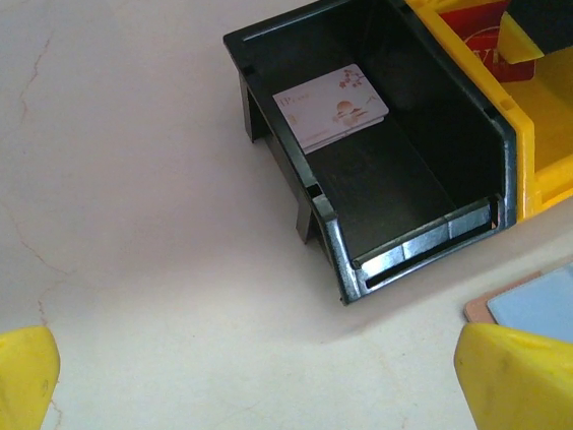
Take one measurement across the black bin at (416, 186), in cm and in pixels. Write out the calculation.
Real size ≈ 18.0 cm
Edges: (318, 2), (440, 256)
Apparent size = √((440 - 318)² + (256 - 2)²) = 282 px
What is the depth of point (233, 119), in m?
0.33
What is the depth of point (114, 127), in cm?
33.1
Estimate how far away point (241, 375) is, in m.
0.25
